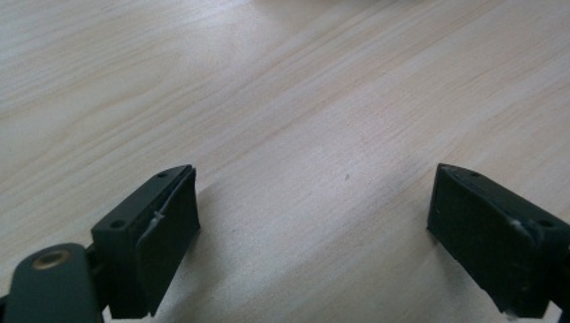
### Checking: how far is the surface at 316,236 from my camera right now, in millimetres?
101 millimetres.

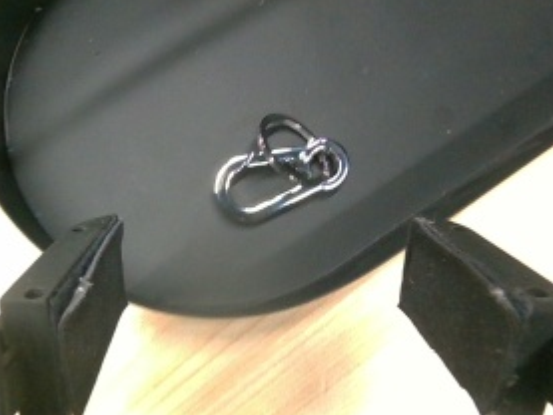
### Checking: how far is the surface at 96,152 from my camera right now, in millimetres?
147 millimetres.

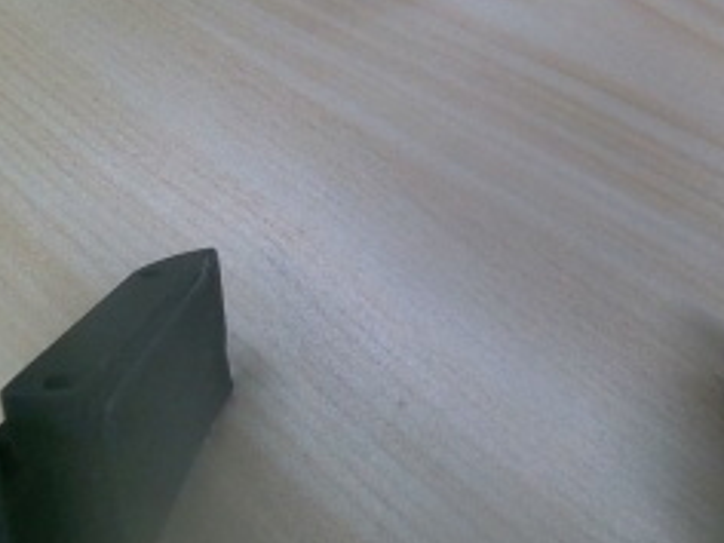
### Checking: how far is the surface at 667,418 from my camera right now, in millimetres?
109 millimetres.

